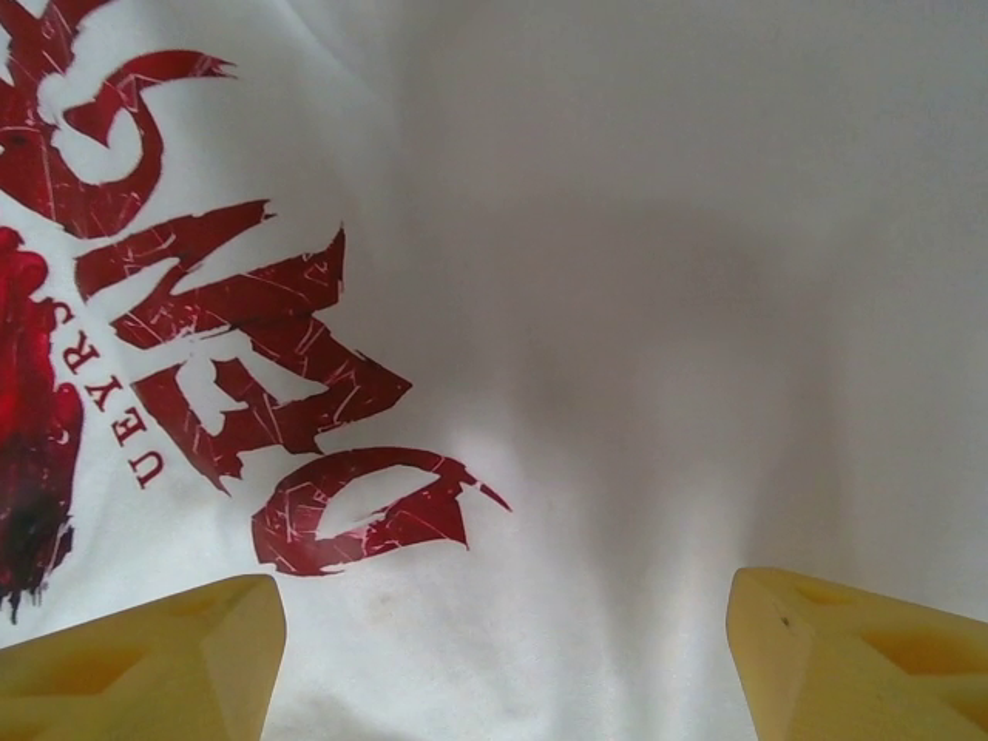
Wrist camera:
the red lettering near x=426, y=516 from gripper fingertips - 4 centimetres
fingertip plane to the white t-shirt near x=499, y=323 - 4 centimetres
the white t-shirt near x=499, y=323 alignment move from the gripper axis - left by 0 centimetres and up by 3 centimetres
